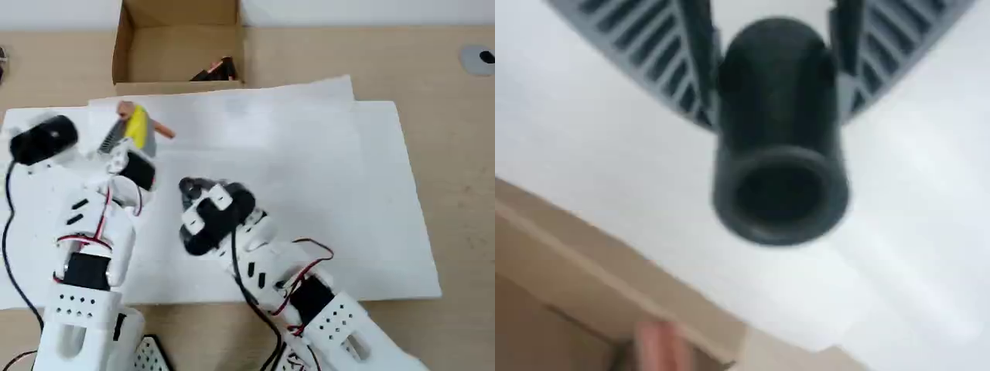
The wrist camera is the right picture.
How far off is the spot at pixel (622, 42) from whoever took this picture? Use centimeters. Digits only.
9.3
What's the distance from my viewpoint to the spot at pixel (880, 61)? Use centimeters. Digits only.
10.3
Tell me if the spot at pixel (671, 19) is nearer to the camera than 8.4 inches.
yes
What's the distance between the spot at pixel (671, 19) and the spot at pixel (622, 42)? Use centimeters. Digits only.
1.6
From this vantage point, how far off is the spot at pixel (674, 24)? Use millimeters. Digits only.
100
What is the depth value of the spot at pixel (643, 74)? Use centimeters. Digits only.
10.0
